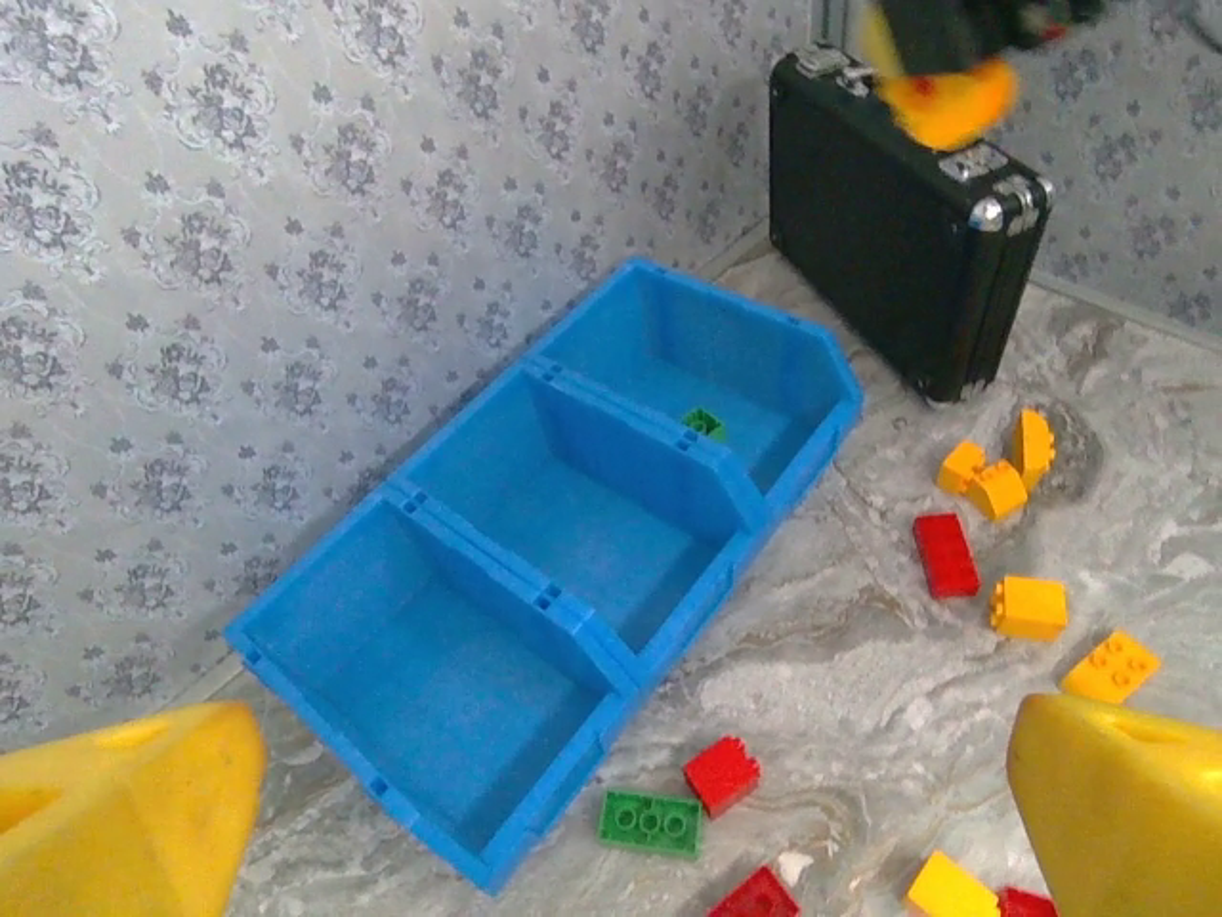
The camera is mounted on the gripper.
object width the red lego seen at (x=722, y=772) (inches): 1.6
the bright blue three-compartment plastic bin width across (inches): 9.9
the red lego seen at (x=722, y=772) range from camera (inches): 18.9
